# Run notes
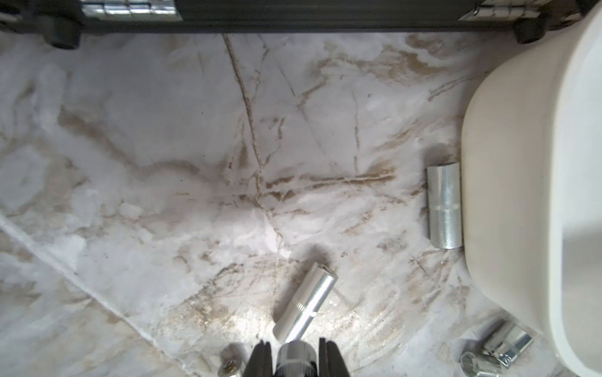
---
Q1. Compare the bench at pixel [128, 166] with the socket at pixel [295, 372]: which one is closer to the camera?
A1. the socket

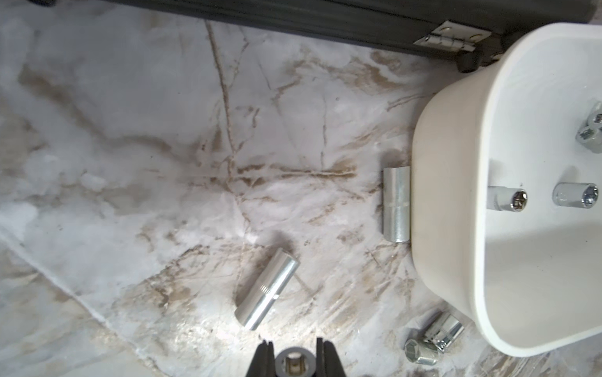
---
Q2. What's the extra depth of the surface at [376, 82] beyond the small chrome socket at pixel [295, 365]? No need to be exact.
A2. ~0.11m

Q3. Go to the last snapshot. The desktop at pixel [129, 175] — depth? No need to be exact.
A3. ~0.14m

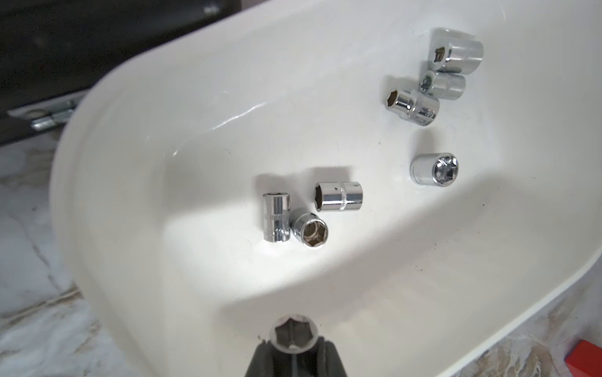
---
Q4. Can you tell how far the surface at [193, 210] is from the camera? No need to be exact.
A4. ~0.14m

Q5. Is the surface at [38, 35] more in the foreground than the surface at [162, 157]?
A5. yes

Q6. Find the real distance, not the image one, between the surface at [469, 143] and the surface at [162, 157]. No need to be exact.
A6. ~0.20m

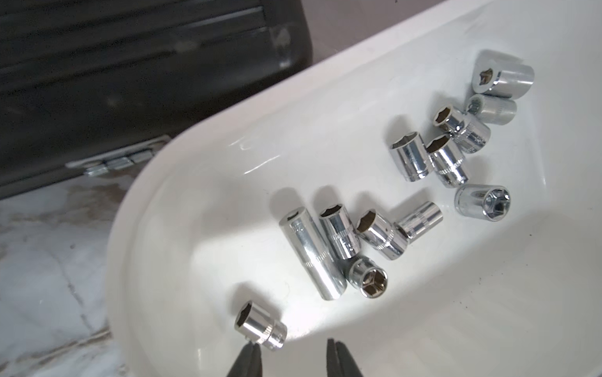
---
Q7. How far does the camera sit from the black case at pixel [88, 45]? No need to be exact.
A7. ~0.07m

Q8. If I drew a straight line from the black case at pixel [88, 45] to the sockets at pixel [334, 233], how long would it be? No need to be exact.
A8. ~0.11m

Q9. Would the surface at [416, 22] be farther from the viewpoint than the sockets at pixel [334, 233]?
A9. no

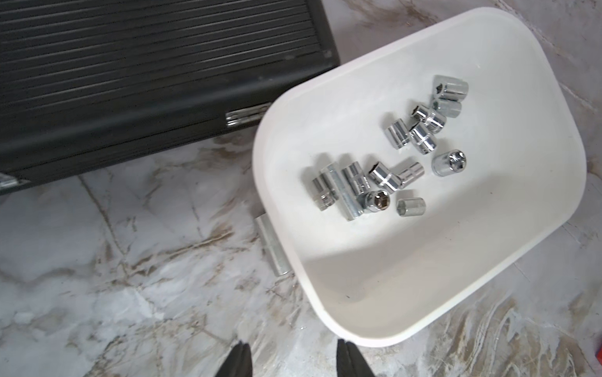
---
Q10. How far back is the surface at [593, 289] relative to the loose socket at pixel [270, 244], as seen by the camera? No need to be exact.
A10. ~0.08m

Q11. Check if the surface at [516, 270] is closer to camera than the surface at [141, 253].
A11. no

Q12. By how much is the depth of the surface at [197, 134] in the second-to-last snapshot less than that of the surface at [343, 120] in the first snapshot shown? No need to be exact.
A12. 0.09m

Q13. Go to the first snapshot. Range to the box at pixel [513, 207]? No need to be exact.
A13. ~0.12m

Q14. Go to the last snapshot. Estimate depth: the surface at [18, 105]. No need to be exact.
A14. ~0.14m

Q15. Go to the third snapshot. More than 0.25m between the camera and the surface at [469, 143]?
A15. no

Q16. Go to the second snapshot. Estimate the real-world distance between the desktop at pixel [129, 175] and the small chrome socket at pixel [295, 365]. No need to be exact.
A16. ~0.12m

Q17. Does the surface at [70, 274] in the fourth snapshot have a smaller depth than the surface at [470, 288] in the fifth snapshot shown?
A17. yes

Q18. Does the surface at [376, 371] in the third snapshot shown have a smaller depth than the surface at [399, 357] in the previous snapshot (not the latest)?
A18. yes

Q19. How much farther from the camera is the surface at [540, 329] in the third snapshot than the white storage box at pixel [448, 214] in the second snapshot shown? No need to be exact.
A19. 0.09m

